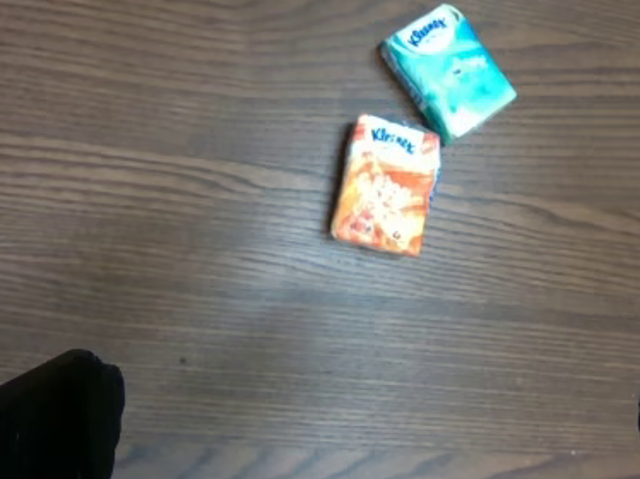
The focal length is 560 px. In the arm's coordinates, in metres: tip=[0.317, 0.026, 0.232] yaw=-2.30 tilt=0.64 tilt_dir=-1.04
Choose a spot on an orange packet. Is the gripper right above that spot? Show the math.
Orange packet: at (392, 165)
Spot straight below the gripper: (284, 306)
Offset right in the picture ≈ 0.056 m
Offset up in the picture ≈ 0.081 m
Picture right, in the arm's axes = (cos(yaw), sin(yaw)) = (cos(-2.30), sin(-2.30)) = (-0.666, -0.746)
Picture up, in the arm's axes = (-sin(yaw), cos(yaw)) = (0.746, -0.666)
Move = offset right × picture right + offset up × picture up = 0.056 × (-0.666, -0.746) + 0.081 × (0.746, -0.666) = (0.023, -0.096) m
Goal = tip + move = (0.317, 0.026) + (0.023, -0.096) = (0.340, -0.070) m
Length of the move = √(0.023² + (-0.096)²) = 0.099 m
Lined up (within 0.02 m)? 0.099 ≥ 0.02, so no
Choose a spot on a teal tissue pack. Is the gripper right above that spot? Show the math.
Teal tissue pack: at (437, 57)
Spot straight below the gripper: (284, 306)
Offset right in the picture ≈ 0.085 m
Offset up in the picture ≈ 0.150 m
Picture right, in the arm's axes = (cos(yaw), sin(yaw)) = (cos(-2.30), sin(-2.30)) = (-0.666, -0.746)
Picture up, in the arm's axes = (-sin(yaw), cos(yaw)) = (0.746, -0.666)
Move = offset right × picture right + offset up × picture up = 0.085 × (-0.666, -0.746) + 0.150 × (0.746, -0.666) = (0.055, -0.163) m
Goal = tip + move = (0.317, 0.026) + (0.055, -0.163) = (0.372, -0.137) m
Length of the move = √(0.055² + (-0.163)²) = 0.172 m
Lined up (within 0.02 m)? 0.172 ≥ 0.02, so no
